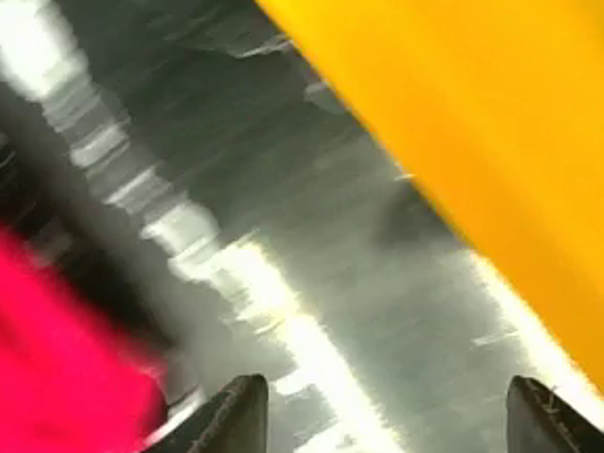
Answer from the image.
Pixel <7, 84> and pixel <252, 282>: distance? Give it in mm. 73
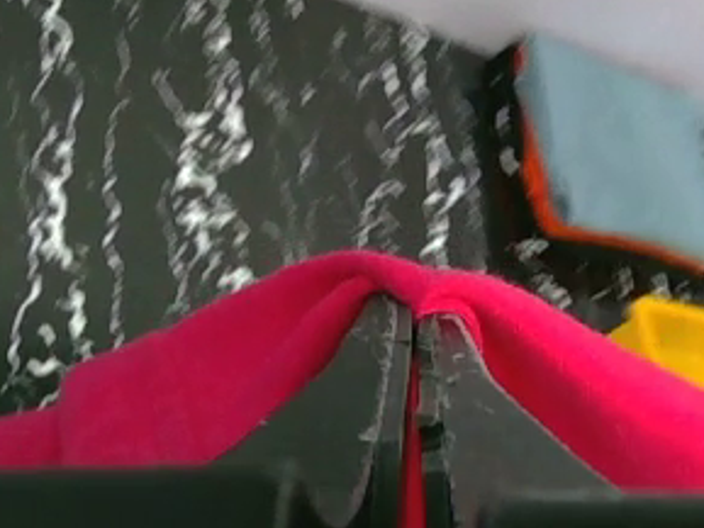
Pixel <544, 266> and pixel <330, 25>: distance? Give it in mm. 293
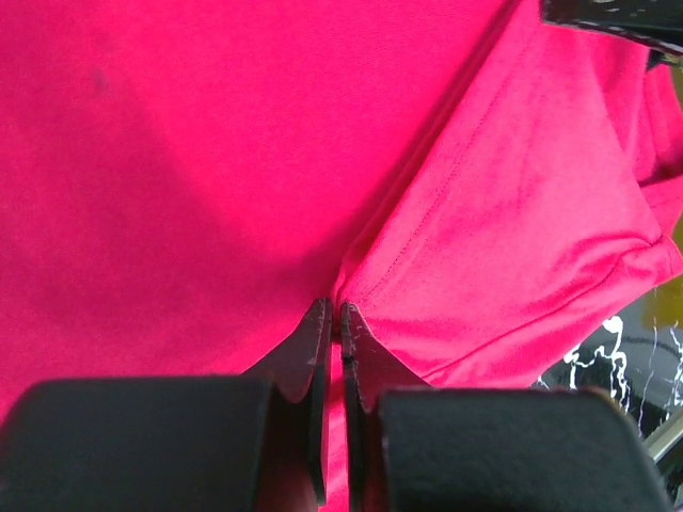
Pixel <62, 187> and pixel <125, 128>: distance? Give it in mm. 23
